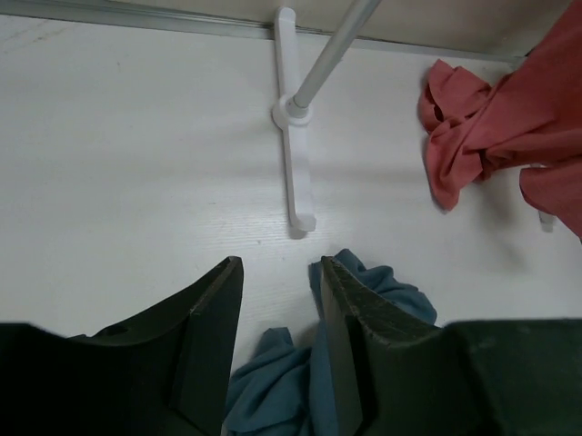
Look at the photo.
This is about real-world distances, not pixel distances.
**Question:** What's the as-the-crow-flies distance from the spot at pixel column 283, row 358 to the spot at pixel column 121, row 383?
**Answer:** ~38.0 centimetres

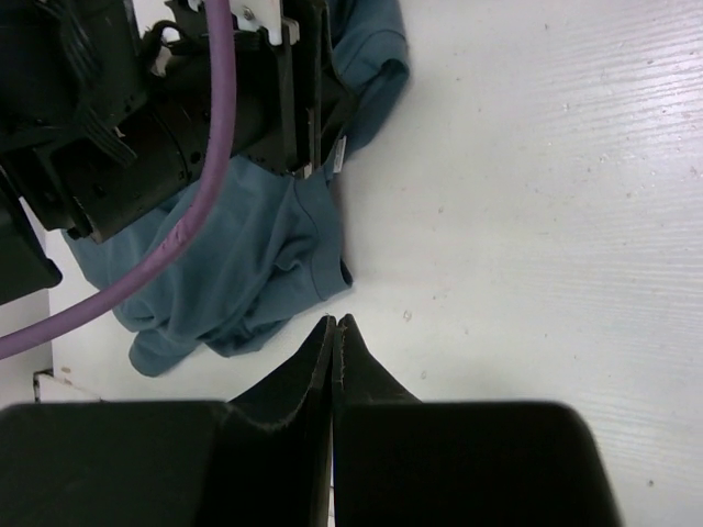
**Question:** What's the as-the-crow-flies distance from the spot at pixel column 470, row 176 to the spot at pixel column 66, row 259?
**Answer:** ~61.5 centimetres

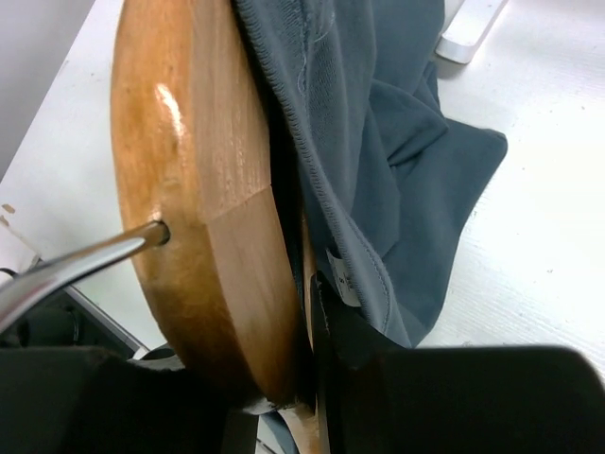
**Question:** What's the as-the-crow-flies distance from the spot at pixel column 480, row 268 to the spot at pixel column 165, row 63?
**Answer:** ~28.9 centimetres

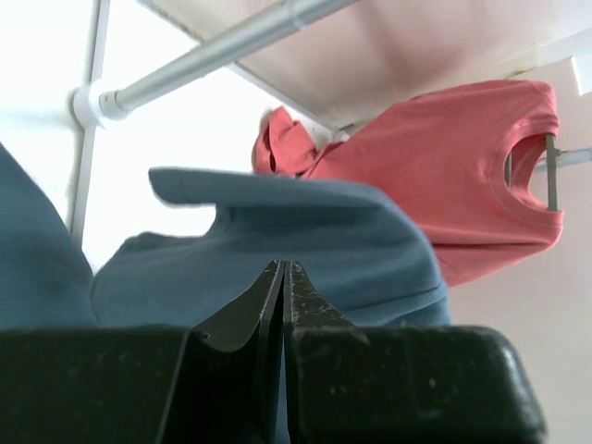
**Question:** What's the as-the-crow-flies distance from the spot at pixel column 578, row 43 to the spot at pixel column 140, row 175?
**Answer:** ~79.8 centimetres

